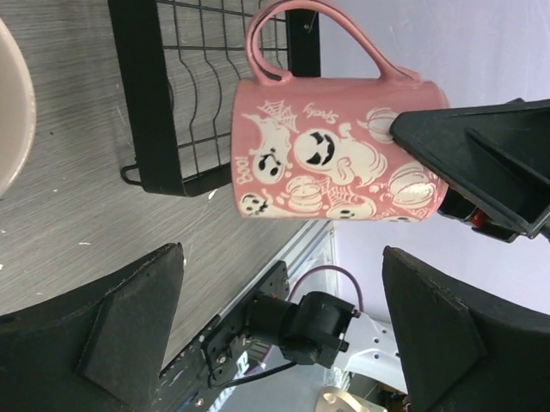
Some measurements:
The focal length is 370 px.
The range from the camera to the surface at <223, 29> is 0.401 m.
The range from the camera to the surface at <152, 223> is 0.373 m.
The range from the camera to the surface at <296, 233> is 0.648 m.
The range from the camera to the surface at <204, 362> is 0.465 m.
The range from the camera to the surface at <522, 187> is 0.173 m.
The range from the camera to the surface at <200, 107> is 0.387 m.
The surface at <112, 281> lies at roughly 0.103 m from the camera.
